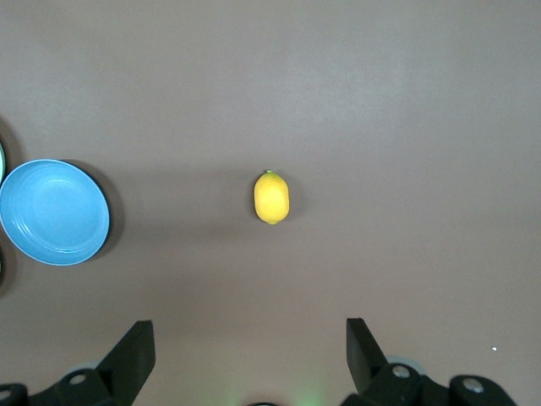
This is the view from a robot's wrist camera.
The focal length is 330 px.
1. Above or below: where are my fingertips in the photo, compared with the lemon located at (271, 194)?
In the photo, the fingertips are below the lemon located at (271, 194).
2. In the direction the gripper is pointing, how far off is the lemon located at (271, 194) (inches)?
Looks like 15.1 inches.
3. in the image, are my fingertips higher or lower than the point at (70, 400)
The fingertips are higher in the image.
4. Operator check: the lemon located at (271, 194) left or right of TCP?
From what I can see, right.
